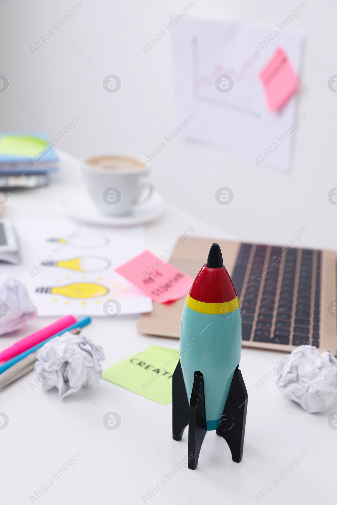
Q1. How long does the white saucer measure from end to end? [m] Tell me briefly.
A1. The estimate for the length of the white saucer is 0.152 m.

Q2. What is the length of the green sticky note @ x=146, y=374 at its widest or tallest, whichever is longer? [m] Tell me briefly.
A2. Measured end to end, the green sticky note @ x=146, y=374 is approximately 0.073 m.

Q3. Estimate the actual length of the pink sticky note @ x=156, y=278. [m] Tell me briefly.
A3. At its longest, the pink sticky note @ x=156, y=278 measures roughly 0.085 m.

